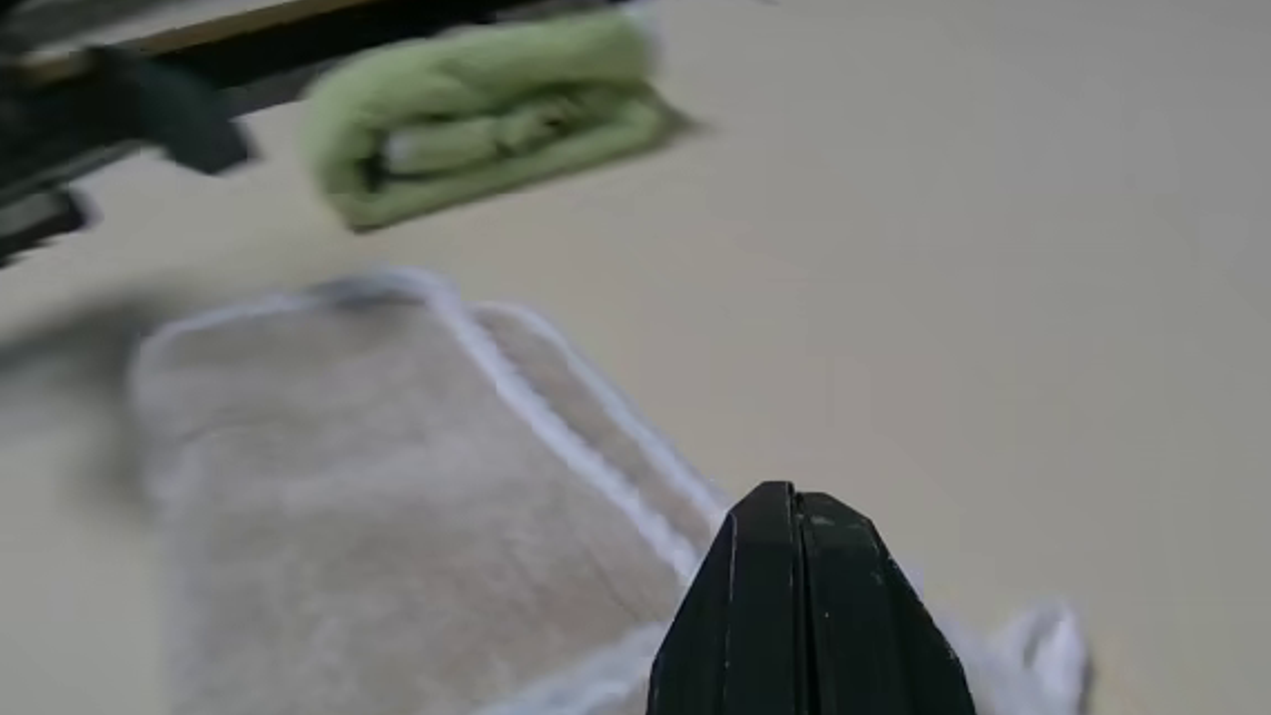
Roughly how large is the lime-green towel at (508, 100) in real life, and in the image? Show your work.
Real size: about 16.6 cm
Opposite edges: (309, 158), (651, 59)
Size in pixels = sqrt((651 - 309)^2 + (158 - 59)^2) = 356 px
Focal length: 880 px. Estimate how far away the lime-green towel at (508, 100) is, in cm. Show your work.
Distance = focal length * real size / size in pixels = 880 * 16.6 / 356 = 41.0 cm
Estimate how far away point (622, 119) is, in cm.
43.2
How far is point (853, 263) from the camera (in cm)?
32.3
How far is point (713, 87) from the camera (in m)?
0.515
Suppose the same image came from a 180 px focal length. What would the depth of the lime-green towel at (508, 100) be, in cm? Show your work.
Distance = focal length * real size / size in pixels = 180 * 16.6 / 356 = 8.4 cm
